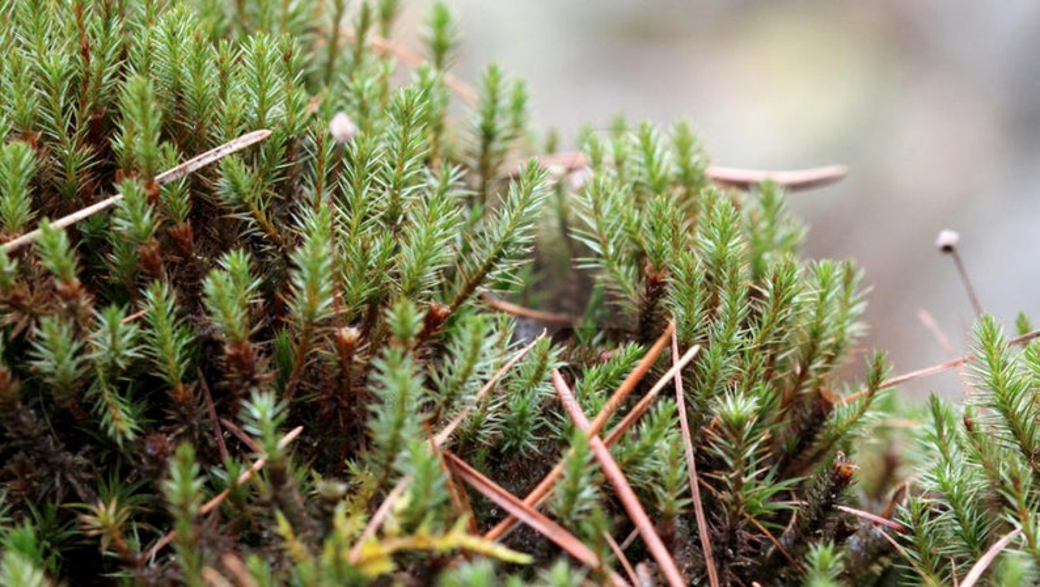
[request] I want to know how far point column 207, row 184 is from the brown pine needle at column 710, row 173. (in centimetres) Roughly is fine. Return JSON.
[reply] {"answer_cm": 7}
[request] Q: distance between point column 731, row 258 and point column 190, row 250 (centimetres)? Roughly is fine. Return JSON.
[reply] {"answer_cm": 5}
[request] Can you tell how far the brown pine needle at column 710, row 173 is from the camera (centimetres)? Roughly is fine. Return JSON.
[reply] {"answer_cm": 15}
[request] What distance separates point column 731, row 258 from the camera (centimetres)? Roughly is fine. Return JSON.
[reply] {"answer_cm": 12}
[request] Need depth of point column 207, row 184 from the camera. (in centimetres) Roughly is fine. Return JSON.
[reply] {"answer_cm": 12}
[request] Quick one: depth of point column 190, row 250 (centimetres)? Roughly is fine. Return JSON.
[reply] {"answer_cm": 11}
[request] Range to point column 622, row 376 (centimetres)? Roughly is fine. Return JSON.
[reply] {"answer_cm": 12}
